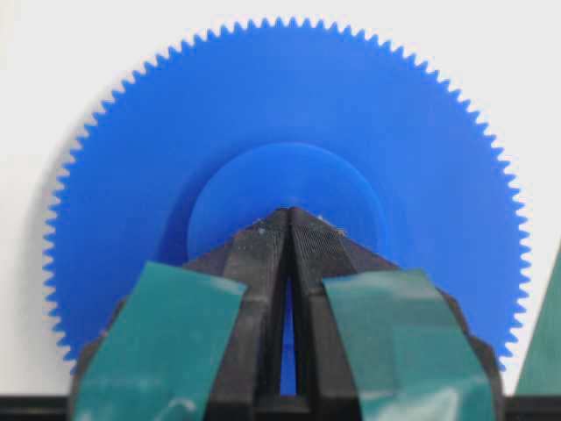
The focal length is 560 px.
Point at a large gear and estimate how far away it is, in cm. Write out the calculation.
Location: (256, 120)
Opposite edges: (61, 189), (509, 187)
Span in pixels = √((509 - 61)² + (189 - 187)²) = 448 px
True span ≈ 12.8 cm
Distance = focal length · true span / span in pixels = 560 · 12.8 / 448 = 16.0 cm
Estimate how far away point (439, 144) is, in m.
0.16
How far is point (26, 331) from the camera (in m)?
0.15
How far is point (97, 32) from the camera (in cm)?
14.9
